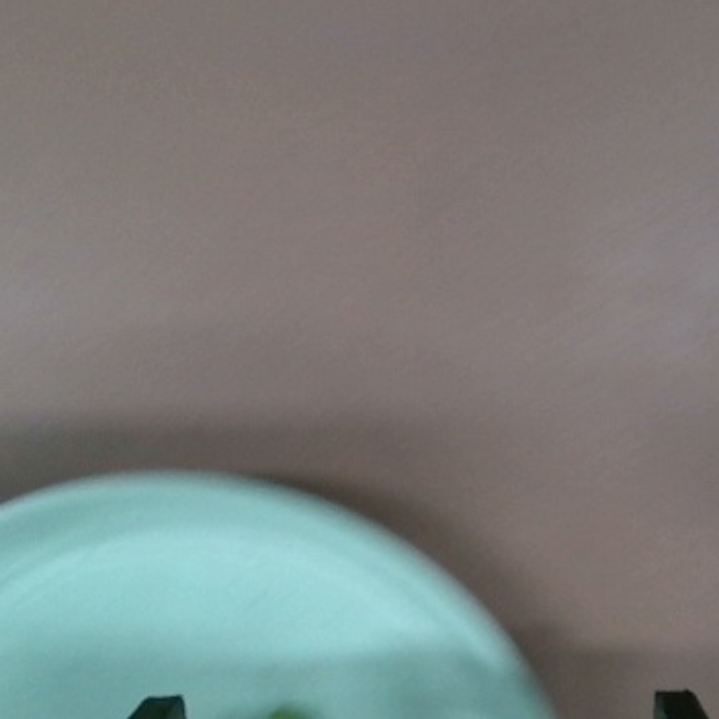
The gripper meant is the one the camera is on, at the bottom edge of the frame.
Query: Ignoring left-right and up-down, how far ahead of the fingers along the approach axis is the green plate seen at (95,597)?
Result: 4.0 centimetres
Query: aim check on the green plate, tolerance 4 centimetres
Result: nope
